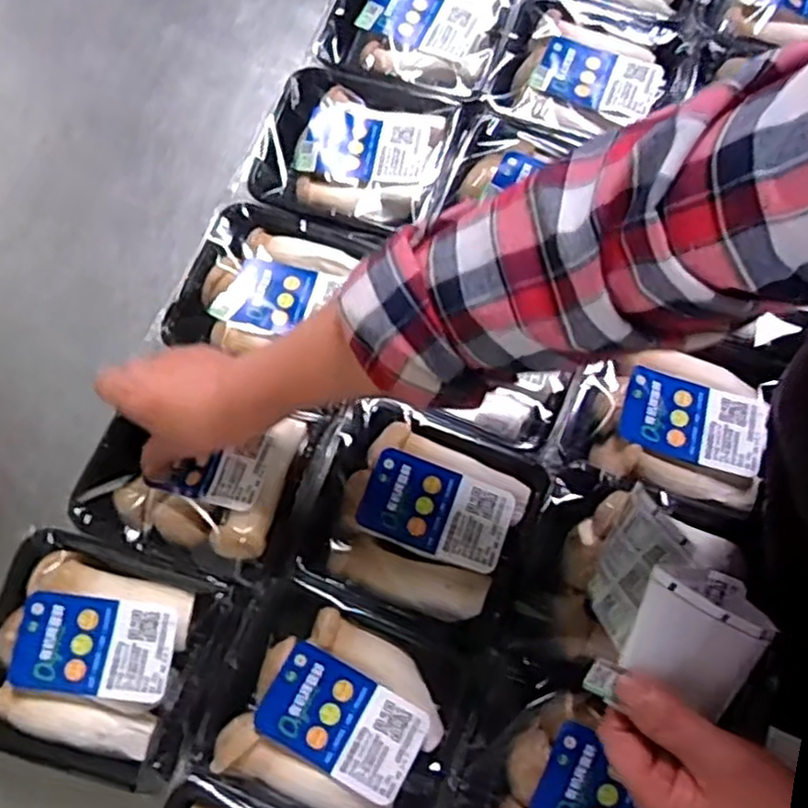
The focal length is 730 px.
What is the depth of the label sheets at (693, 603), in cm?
38.5
